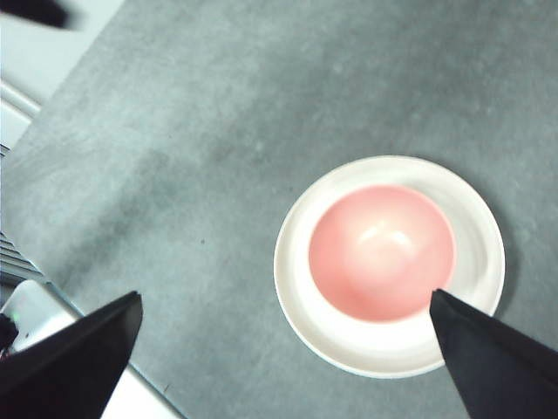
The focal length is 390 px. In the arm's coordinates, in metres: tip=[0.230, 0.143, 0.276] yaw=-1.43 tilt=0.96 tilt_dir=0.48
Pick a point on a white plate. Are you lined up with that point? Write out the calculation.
White plate: pixel (394, 349)
Going straight down, the gripper lands at: (415, 384)
Offset right in the image ≈ -0.011 m
Offset up in the image ≈ 0.026 m
Image right, in the arm's axes = (cos(yaw), sin(yaw)) = (cos(-1.43), sin(-1.43)) = (0.140, -0.990)
Image up, in the arm's axes = (-sin(yaw), cos(yaw)) = (0.990, 0.140)
Move = offset right × image right + offset up × image up = -0.011 × (0.140, -0.990) + 0.026 × (0.990, 0.140) = (0.024, 0.015) m
Target = tip + move = (0.230, 0.143) + (0.024, 0.015) = (0.254, 0.158) m
Length of the move = √(0.024² + 0.015²) = 0.028 m
Lined up (within 0.02 m)? 0.028 ≥ 0.02, so no
